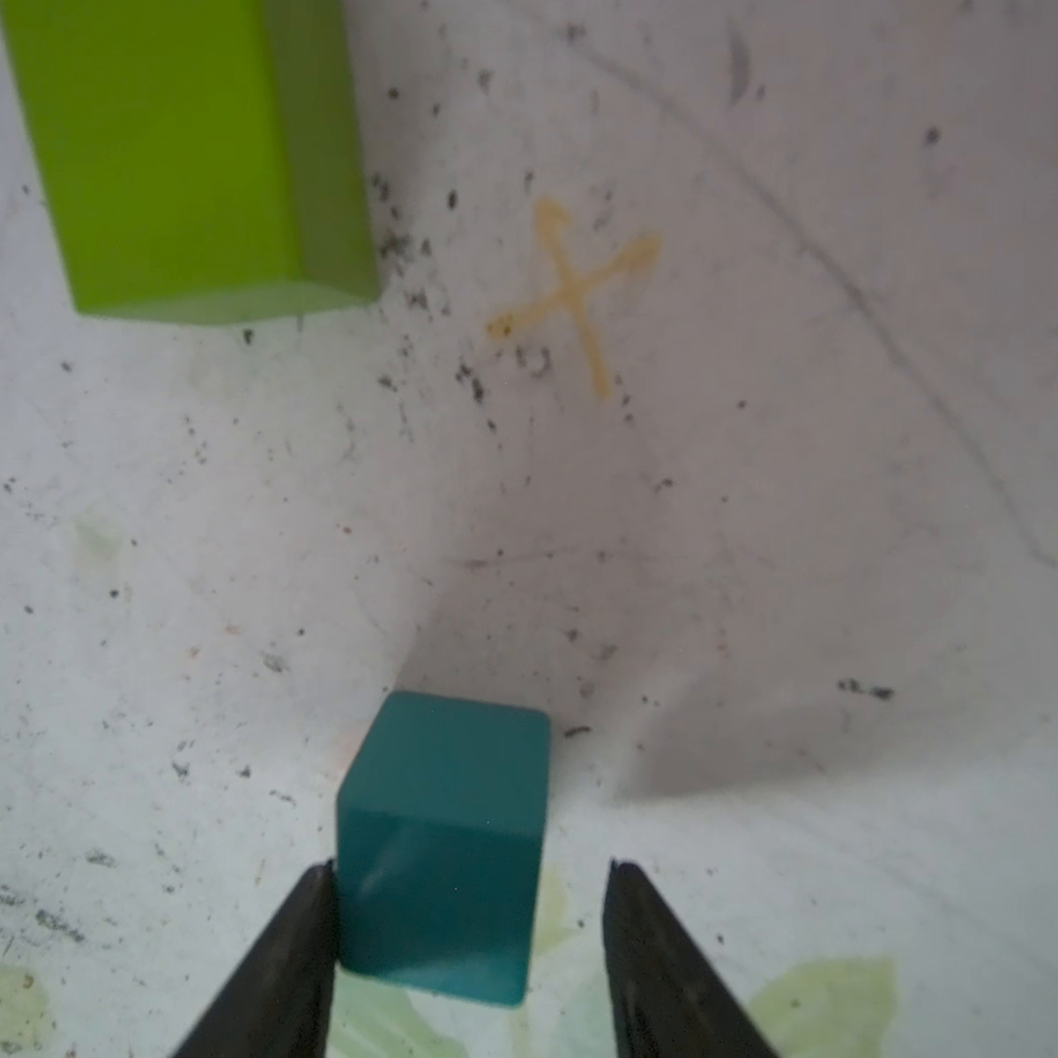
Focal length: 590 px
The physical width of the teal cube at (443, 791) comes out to 3 cm.
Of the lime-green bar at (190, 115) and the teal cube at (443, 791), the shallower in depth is the lime-green bar.
